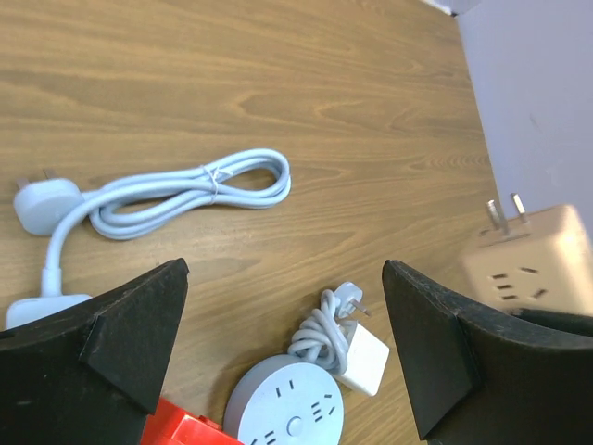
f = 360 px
To line up with the gripper, the tan plug should be shifted sideways, as seen in the image, to the left.
With respect to the red cube-shaped socket block at column 171, row 425, the tan plug is positioned to the right in the frame.
The vertical direction in the picture that takes the tan plug to the red cube-shaped socket block at column 171, row 425 is down.
